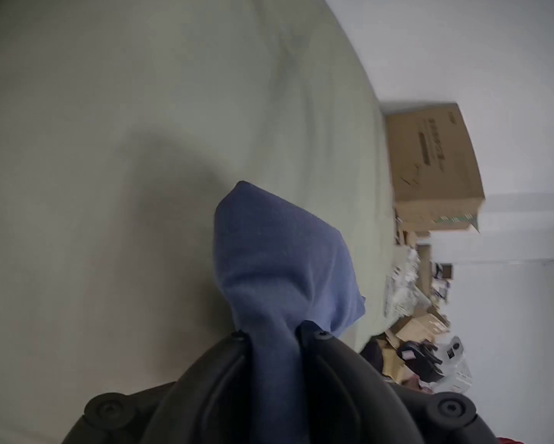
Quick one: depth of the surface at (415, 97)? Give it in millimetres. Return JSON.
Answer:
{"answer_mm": 959}
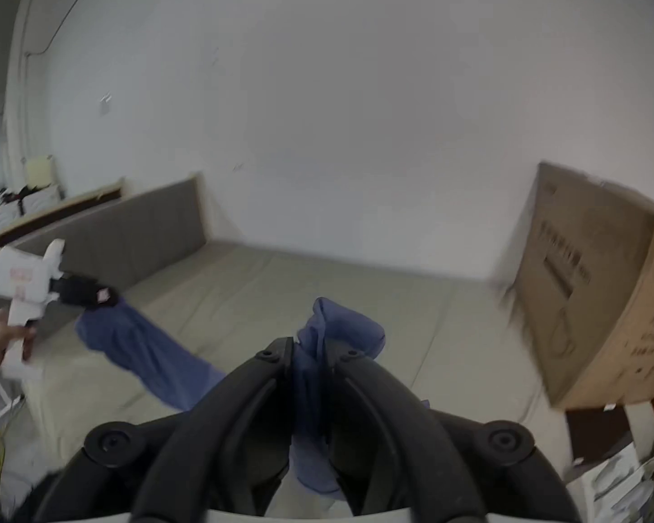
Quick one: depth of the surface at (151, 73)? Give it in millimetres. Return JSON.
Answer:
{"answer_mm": 1003}
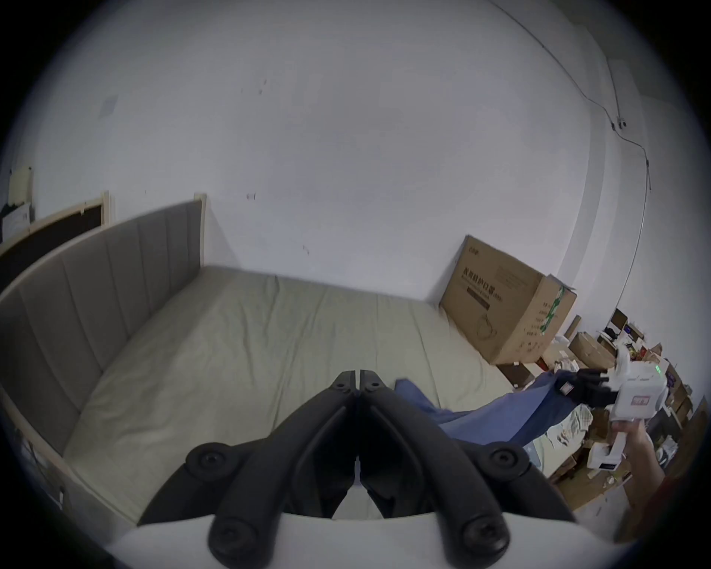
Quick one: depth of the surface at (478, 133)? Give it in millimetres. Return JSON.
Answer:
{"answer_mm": 903}
